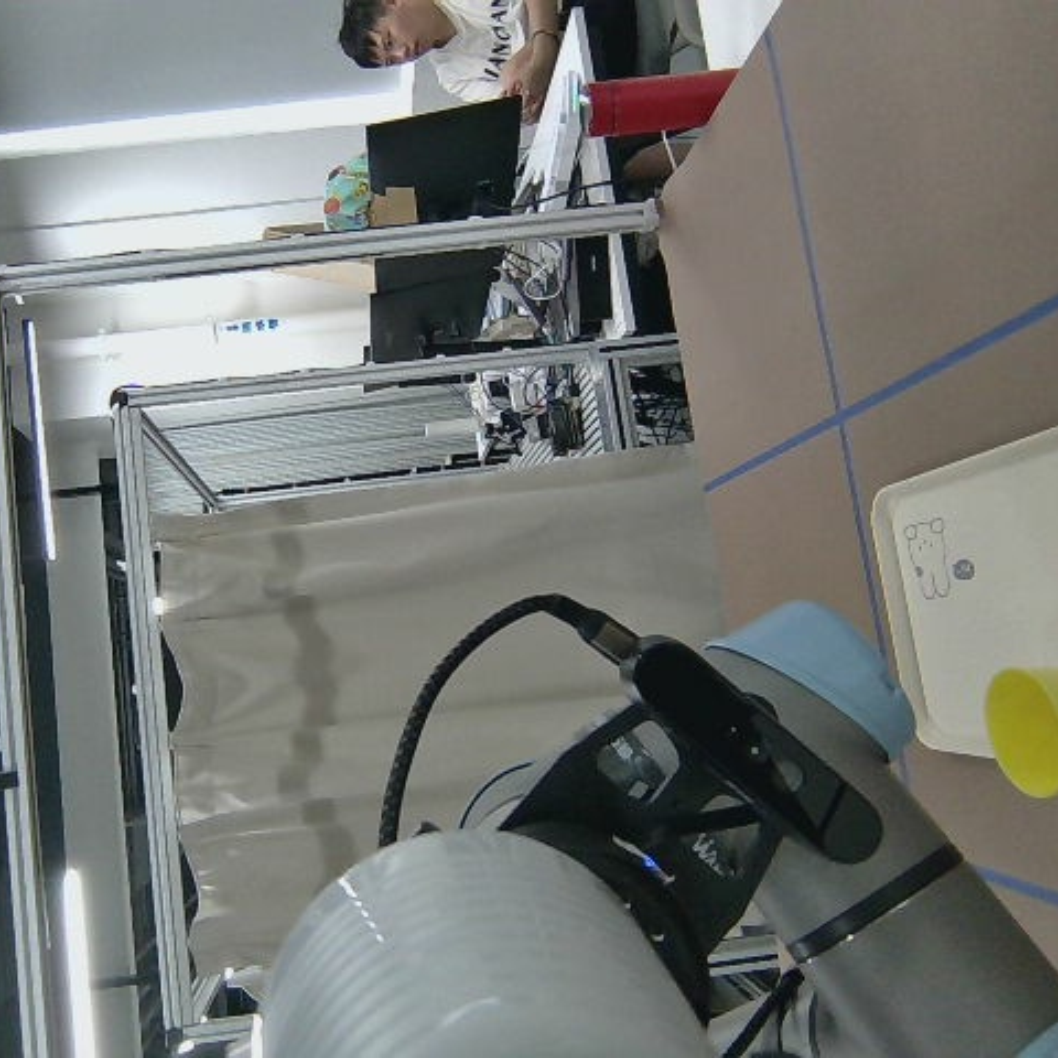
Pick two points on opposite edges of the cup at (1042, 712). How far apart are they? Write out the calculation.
Real size ≈ 7.6 cm
Endpoints: (1042, 668), (1042, 796)
Apparent size = 796 − 668 = 128 px
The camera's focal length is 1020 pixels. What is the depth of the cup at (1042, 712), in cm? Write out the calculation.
Distance from the camera = focal length × real size ÷ apparent size = 1020 × 7.6 ÷ 128 = 60.6 cm
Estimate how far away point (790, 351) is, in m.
1.044
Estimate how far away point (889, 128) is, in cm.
81.9
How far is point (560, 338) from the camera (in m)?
2.257
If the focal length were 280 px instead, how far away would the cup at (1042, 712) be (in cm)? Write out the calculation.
Distance from the camera = focal length × real size ÷ apparent size = 280 × 7.6 ÷ 128 = 16.6 cm
